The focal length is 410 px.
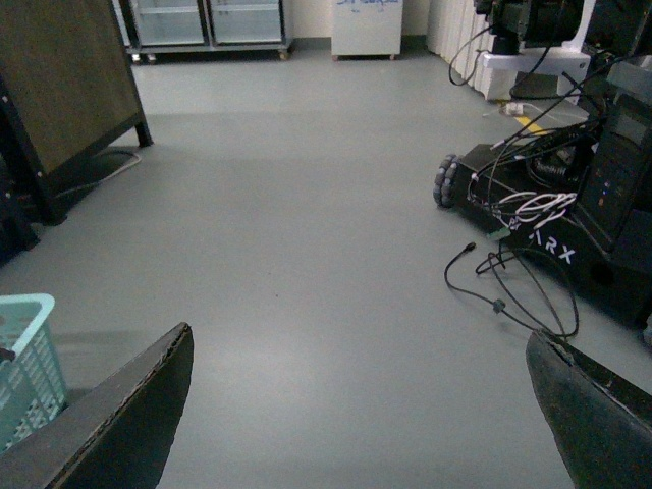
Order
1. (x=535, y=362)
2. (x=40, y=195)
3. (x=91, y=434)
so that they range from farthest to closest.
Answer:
(x=40, y=195) → (x=535, y=362) → (x=91, y=434)

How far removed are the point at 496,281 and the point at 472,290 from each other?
7.0 cm

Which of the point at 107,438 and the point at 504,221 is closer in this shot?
the point at 107,438

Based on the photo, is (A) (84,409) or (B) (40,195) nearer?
(A) (84,409)

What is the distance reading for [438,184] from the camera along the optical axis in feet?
3.76

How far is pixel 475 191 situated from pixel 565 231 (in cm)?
25.9

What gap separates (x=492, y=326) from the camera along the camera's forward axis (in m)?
0.79

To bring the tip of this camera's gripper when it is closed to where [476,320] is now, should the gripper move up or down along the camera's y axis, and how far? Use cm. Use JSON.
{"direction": "down", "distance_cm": 11.9}

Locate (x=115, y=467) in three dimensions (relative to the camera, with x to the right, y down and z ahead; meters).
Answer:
(-0.036, 0.038, 0.069)

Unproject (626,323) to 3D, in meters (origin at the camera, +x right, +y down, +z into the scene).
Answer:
(0.581, 0.144, 0.778)

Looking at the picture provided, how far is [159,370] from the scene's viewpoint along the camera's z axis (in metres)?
0.08

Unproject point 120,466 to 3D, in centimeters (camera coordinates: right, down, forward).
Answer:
(-3.6, 3.8, 7.1)

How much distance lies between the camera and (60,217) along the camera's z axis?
1.20m

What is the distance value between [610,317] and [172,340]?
0.94 m

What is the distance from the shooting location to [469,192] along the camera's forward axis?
1.04 metres

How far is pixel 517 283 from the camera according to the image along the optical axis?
2.932 ft

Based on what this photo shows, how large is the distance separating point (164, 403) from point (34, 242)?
1.27m

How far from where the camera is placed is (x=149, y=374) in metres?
0.08

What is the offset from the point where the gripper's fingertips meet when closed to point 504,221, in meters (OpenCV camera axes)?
(0.422, -0.090, 0.873)

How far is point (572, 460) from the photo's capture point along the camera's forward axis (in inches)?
3.31

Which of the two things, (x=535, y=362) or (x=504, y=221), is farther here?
(x=504, y=221)

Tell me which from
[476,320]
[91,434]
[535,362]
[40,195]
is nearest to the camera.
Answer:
[91,434]

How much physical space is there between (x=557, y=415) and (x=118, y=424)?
0.09 meters

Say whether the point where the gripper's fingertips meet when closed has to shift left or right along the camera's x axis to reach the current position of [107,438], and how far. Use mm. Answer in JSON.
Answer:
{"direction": "left", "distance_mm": 44}

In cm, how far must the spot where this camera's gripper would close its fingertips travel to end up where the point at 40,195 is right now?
135.9

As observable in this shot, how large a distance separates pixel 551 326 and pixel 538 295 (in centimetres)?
9.0

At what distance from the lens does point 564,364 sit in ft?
0.28
